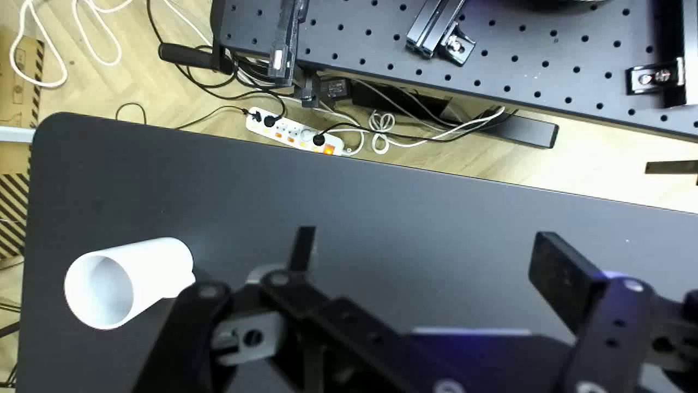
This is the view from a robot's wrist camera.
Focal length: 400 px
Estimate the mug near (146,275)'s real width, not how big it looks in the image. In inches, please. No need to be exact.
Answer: 3 inches
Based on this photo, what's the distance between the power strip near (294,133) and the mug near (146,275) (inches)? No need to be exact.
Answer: 36 inches
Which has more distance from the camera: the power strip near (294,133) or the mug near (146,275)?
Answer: the power strip
